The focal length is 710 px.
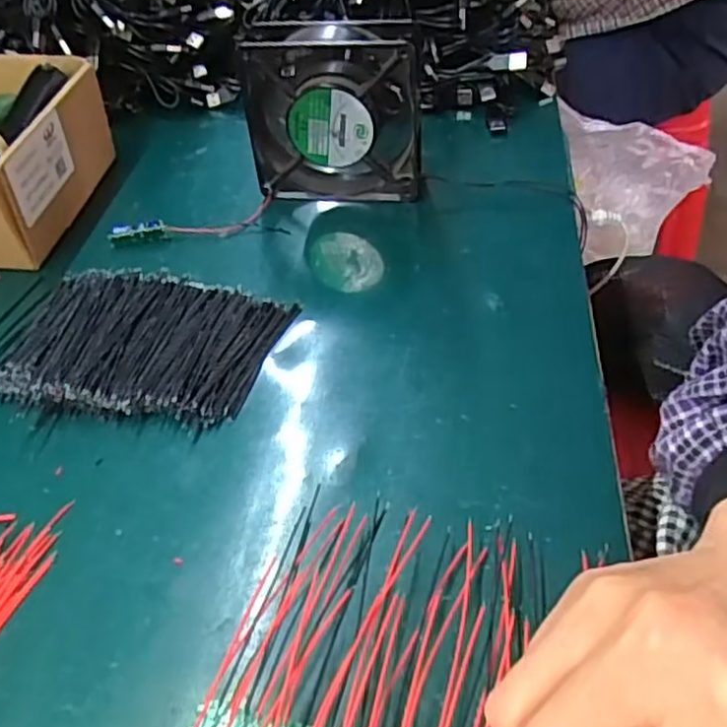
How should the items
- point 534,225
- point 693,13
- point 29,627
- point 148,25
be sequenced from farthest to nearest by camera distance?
point 693,13 → point 148,25 → point 534,225 → point 29,627

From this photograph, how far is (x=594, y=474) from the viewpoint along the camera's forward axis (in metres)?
0.348

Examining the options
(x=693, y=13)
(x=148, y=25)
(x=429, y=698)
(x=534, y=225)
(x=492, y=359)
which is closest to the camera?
(x=429, y=698)

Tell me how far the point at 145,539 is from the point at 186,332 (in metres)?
0.128

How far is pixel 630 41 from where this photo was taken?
97.6 cm

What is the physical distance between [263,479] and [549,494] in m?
0.138

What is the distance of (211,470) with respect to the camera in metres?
0.365

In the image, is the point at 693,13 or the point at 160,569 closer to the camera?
the point at 160,569

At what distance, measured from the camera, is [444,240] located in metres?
0.495

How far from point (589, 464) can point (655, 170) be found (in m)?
0.656

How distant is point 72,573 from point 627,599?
23.9cm

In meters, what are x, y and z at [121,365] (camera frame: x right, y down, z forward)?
(-0.138, 0.001, 0.404)

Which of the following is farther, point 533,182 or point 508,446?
point 533,182

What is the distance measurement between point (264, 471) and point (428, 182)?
262 millimetres

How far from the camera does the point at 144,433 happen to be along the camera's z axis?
385mm

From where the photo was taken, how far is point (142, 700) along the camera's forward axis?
289 mm

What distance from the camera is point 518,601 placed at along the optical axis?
0.305 meters

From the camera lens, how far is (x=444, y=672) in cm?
28.8

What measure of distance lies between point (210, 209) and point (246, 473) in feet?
0.830

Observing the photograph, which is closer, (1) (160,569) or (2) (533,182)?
(1) (160,569)

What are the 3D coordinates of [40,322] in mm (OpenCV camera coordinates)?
(-200, -26, 436)

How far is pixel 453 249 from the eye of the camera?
48.3 cm

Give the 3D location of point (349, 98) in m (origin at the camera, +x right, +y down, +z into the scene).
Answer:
(-0.010, -0.180, 0.469)
